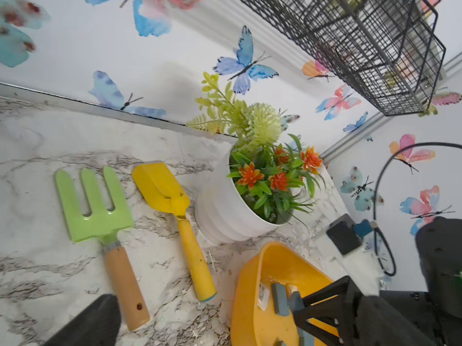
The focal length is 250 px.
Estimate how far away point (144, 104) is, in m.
0.453
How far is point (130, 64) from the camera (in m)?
0.382
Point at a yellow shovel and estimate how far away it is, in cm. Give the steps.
Pixel: (165, 196)
Edges: (147, 163), (216, 289)
Span in the image = √((216 - 147)² + (289 - 163)²) = 144 px
Actual span ≈ 19.4 cm
Depth = focal length · actual span / span in the image = 250 · 19.4 / 144 = 33.7 cm
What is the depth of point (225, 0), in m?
0.355
